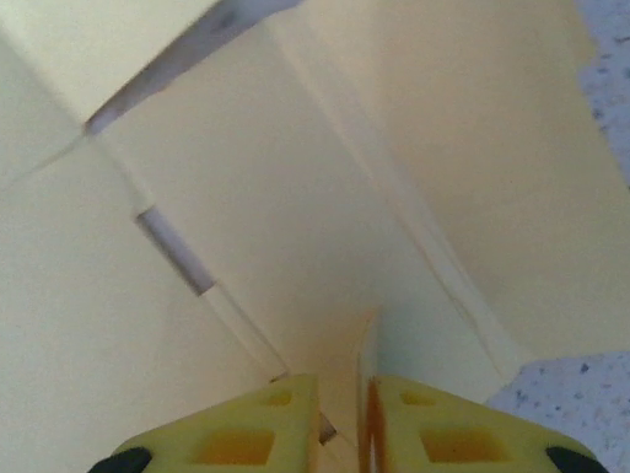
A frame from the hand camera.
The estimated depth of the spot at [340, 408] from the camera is 111 mm.
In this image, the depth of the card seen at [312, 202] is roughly 101 mm.
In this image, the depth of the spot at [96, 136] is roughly 93 mm.
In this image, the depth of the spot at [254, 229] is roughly 101 mm.
